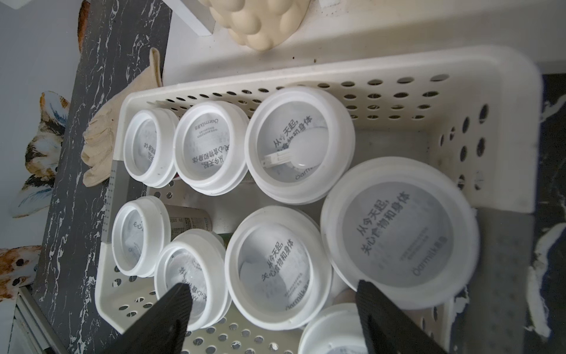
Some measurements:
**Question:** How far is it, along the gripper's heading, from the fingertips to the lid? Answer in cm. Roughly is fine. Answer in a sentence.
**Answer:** In the gripper's forward direction, the gap from the tips to the lid measures 3 cm.

